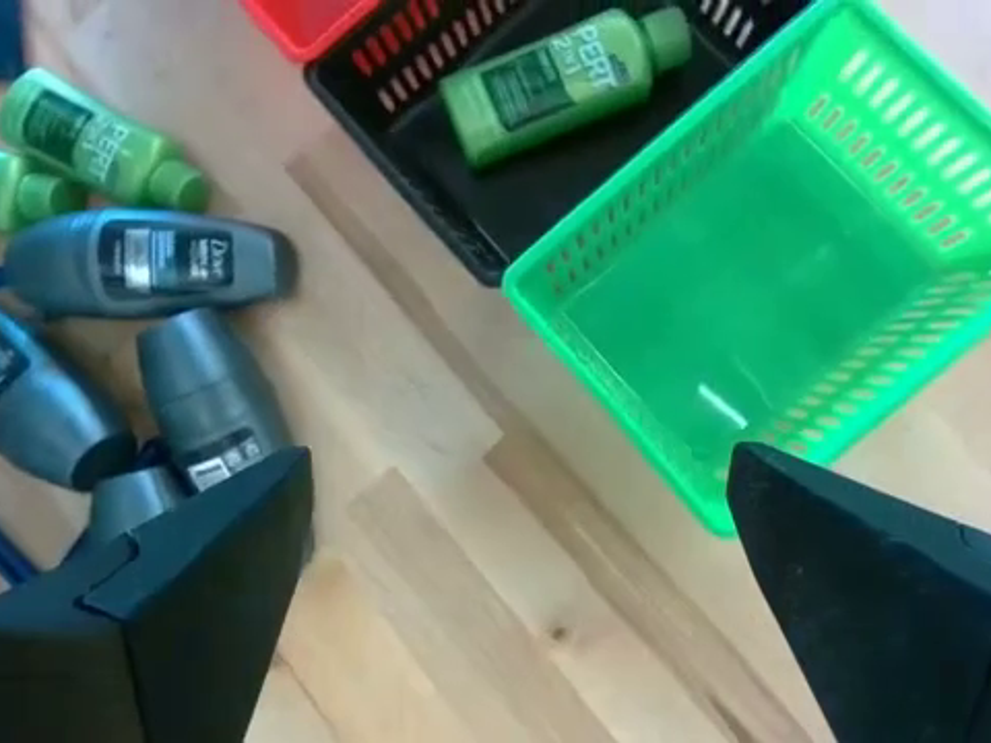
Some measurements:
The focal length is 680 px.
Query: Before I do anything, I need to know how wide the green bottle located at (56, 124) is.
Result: Roughly 1.3 in
